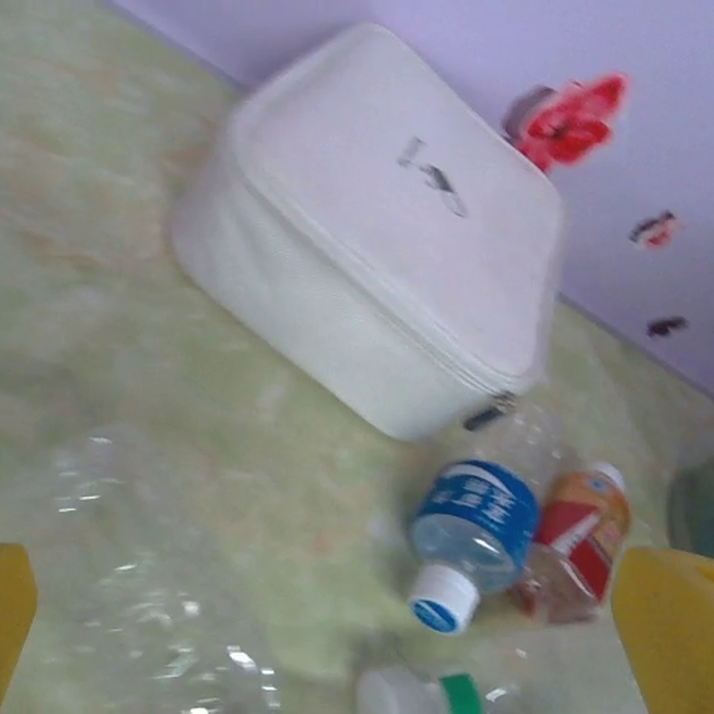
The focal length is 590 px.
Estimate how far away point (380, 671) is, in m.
0.28
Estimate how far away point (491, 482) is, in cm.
32.6
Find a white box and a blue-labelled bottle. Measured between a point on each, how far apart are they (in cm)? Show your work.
White box: pixel (360, 219), depth ≈ 31.6 cm
Blue-labelled bottle: pixel (479, 516), depth ≈ 31.0 cm
Offset across the image ≈ 17.1 cm
Depth offset = 31.6 − 31.0 = 0.6 cm
Total distance = √(offset across the image² + depth offset²) = √(17.1² + 0.6²) = 17.1 cm
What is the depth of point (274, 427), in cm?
33.7
